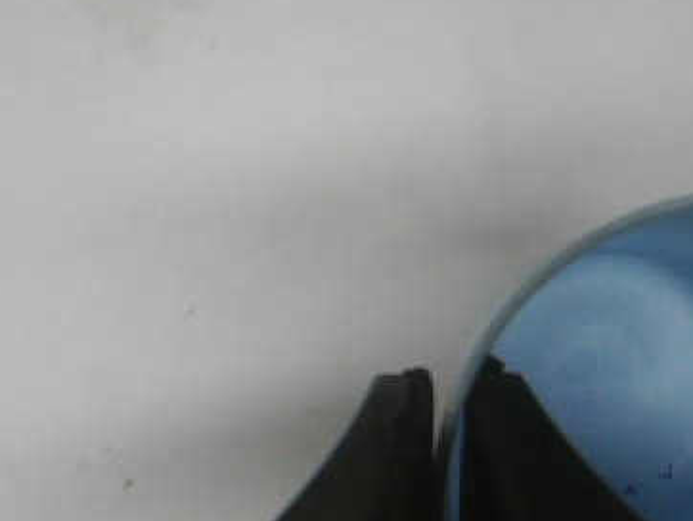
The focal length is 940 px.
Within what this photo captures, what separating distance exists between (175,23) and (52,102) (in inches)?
1.33

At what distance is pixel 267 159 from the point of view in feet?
0.753

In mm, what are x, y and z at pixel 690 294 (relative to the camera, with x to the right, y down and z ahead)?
(66, 7, 177)

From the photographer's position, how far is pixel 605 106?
23.0 cm

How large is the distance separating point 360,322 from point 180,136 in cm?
6.2

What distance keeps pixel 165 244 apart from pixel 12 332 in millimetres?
40

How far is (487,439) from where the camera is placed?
3.94 inches

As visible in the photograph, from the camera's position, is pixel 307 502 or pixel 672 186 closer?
pixel 307 502

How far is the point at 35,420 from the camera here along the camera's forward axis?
230 millimetres

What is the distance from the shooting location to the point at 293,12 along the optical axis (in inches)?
9.00

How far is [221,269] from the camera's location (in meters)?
0.230

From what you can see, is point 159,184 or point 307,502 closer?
point 307,502

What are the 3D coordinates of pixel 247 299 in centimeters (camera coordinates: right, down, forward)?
(-2.3, 0.9, 23.0)

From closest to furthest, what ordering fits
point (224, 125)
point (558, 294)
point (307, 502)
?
point (307, 502), point (558, 294), point (224, 125)

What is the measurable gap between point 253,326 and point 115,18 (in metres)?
0.080

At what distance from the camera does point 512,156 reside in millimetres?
230

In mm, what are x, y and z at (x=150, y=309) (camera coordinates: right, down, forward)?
(-46, 11, 230)

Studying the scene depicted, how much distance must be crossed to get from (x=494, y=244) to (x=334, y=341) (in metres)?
0.046

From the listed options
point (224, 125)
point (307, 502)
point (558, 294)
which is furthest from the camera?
point (224, 125)

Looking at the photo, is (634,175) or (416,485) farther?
(634,175)

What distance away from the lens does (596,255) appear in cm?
18.0

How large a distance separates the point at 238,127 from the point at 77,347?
2.51 inches

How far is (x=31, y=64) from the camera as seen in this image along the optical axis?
229mm
